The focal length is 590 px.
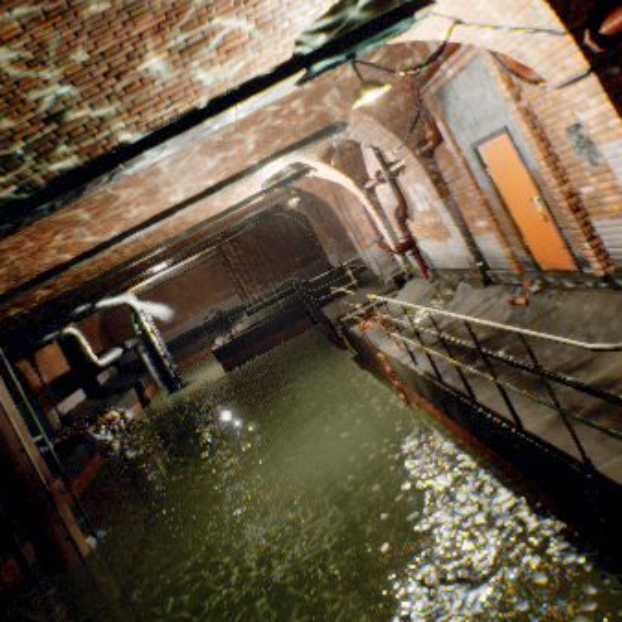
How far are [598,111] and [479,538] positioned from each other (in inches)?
359

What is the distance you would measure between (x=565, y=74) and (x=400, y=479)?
13.9m

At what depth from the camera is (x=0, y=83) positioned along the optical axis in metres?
3.79

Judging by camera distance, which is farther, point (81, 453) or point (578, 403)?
point (81, 453)

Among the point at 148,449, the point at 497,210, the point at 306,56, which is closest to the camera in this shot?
the point at 306,56

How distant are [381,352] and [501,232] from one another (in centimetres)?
345

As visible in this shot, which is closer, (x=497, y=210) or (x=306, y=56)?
(x=306, y=56)

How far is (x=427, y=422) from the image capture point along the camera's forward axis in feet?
36.6

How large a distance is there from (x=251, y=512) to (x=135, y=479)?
555 cm

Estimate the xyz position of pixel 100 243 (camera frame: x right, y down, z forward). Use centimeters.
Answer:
(-387, -124, 1037)

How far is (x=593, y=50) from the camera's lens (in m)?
5.50

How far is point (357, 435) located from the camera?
906 inches

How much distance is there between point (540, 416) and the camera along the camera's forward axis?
6.57 metres

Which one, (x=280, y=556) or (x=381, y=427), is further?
(x=381, y=427)

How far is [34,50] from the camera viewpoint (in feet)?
11.9

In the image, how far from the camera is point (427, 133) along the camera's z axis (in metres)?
10.6

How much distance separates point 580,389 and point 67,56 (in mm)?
5935

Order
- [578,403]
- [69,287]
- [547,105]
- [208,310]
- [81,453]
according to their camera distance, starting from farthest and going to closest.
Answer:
1. [208,310]
2. [81,453]
3. [69,287]
4. [547,105]
5. [578,403]

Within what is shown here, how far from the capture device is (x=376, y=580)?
48.5 ft

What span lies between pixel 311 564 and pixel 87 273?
9.91 m

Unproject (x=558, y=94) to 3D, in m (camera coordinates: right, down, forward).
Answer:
(2.76, -2.46, 6.71)

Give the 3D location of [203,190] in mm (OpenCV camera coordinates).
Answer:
(-1998, -2231, 10505)

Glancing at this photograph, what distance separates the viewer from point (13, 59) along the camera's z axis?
11.8ft
